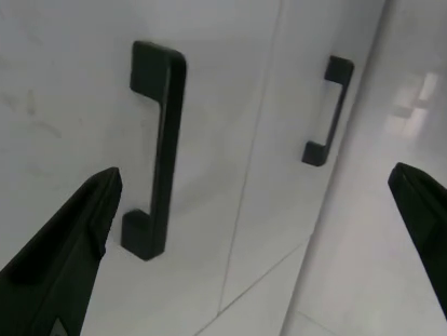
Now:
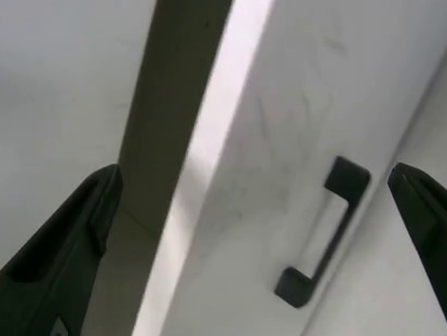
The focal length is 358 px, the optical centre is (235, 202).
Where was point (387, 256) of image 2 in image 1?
[375, 194]
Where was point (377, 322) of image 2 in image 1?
[374, 268]
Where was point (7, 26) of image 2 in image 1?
out of view
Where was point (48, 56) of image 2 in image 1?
out of view
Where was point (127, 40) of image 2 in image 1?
out of view
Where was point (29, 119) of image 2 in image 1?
out of view
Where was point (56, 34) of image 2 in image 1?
out of view
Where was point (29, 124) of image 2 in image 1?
out of view
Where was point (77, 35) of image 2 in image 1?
out of view
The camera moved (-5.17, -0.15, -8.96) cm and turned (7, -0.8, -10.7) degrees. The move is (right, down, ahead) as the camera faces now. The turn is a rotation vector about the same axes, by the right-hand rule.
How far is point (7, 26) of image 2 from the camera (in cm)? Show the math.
Same point in image 1: out of view, so can't triangulate
Depth ~ 10.7 cm
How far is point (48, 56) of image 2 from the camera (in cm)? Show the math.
Same point in image 1: out of view, so can't triangulate
Depth ~ 11.8 cm
